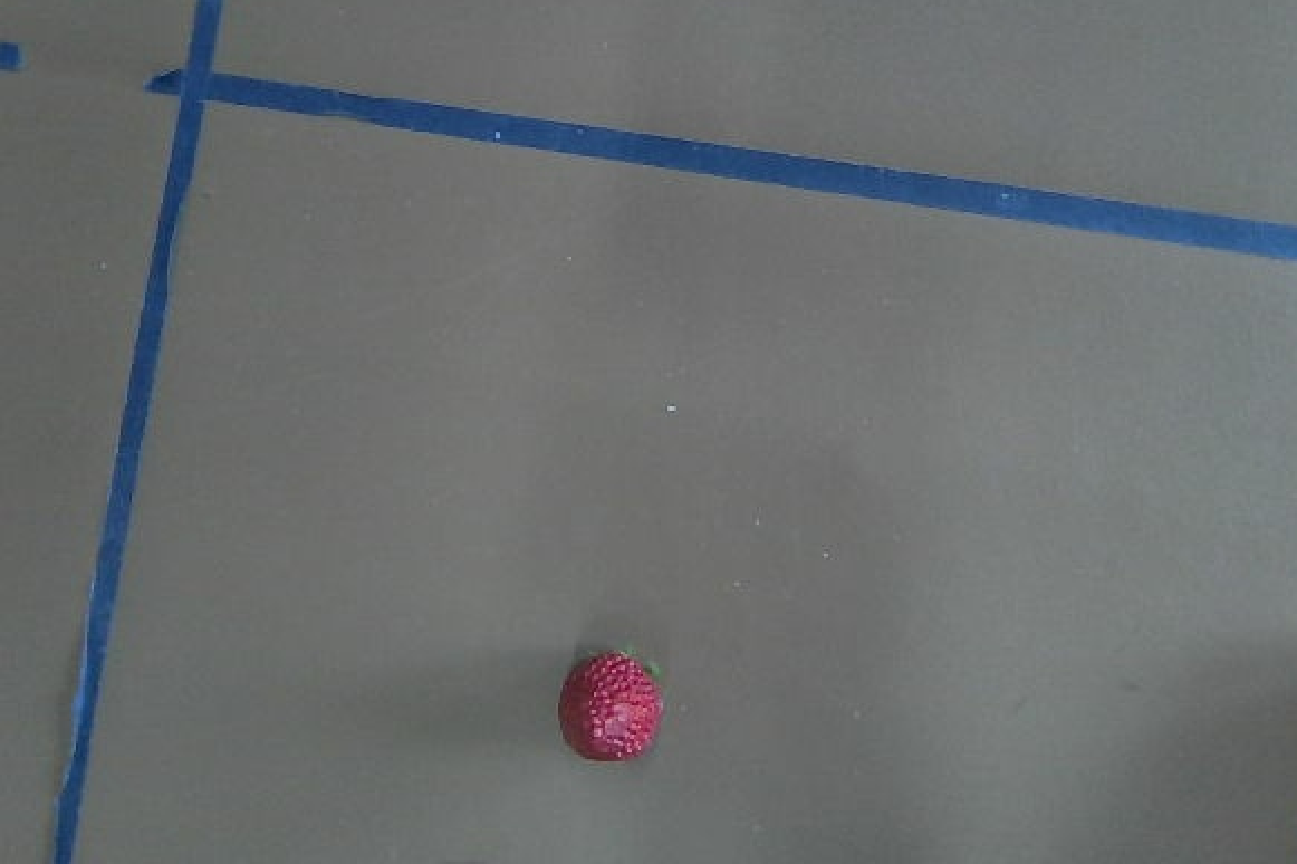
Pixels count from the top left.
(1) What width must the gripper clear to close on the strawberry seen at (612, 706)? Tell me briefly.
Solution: Around 1.2 inches, I'd say.
